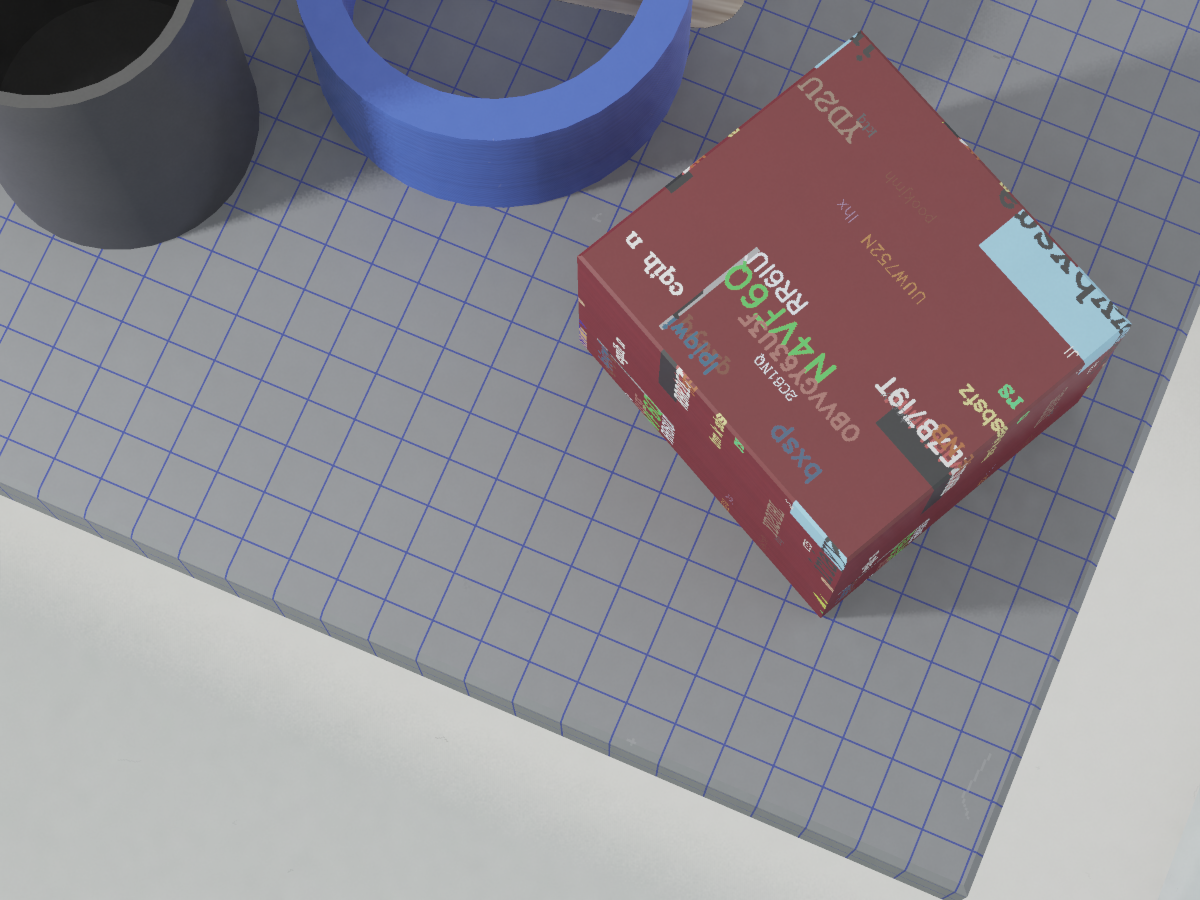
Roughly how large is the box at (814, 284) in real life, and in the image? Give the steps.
Actual span ≈ 10.3 cm
Edge pixels: (703, 156), (984, 480)
Span in pixels = sqrt((984 - 703)^2 + (480 - 156)^2) = 429 px
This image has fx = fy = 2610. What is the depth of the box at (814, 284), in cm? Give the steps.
Distance = focal length * actual span / span in pixels = 2610 * 10.3 / 429 = 62.7 cm
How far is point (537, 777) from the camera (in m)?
1.35
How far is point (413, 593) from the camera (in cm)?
63.3
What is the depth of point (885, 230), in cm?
58.1
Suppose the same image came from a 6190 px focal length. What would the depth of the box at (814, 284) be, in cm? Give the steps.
Distance = focal length * actual span / span in pixels = 6190 * 10.3 / 429 = 148.6 cm
